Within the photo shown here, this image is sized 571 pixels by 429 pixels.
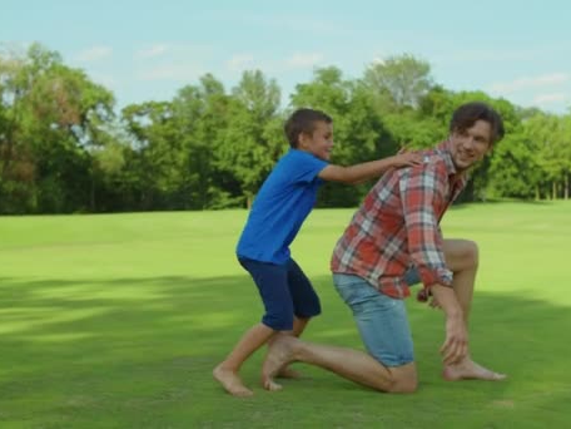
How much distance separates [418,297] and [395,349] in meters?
0.54

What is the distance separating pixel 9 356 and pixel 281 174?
2.81 metres

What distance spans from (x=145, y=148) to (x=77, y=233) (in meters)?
42.1

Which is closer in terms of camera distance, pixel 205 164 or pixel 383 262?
pixel 383 262

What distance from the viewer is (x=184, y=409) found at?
4447 millimetres

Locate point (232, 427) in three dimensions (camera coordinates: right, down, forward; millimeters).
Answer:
(-263, 1051, 4053)

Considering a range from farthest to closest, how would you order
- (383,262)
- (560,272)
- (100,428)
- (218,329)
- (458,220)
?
(458,220), (560,272), (218,329), (383,262), (100,428)

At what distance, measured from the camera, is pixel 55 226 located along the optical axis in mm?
29624

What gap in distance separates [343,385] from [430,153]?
1.62 meters

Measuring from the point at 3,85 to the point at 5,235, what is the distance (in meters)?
30.7

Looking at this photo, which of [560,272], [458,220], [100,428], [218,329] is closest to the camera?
[100,428]

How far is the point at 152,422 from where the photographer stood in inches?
164

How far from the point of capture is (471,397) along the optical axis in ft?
15.7

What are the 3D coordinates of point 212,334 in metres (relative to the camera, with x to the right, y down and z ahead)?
(-0.69, 1.12, 7.67)

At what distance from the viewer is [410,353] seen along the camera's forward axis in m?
4.99

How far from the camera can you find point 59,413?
440 cm

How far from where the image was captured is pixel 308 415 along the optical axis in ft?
14.0

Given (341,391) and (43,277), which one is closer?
(341,391)

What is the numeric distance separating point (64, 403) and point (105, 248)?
17.7m

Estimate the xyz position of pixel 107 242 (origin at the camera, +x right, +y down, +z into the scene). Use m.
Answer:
(-5.44, 0.86, 25.00)

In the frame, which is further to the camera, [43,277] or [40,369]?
[43,277]

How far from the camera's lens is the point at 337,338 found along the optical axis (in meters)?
7.44

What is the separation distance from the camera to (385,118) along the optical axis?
77417 millimetres
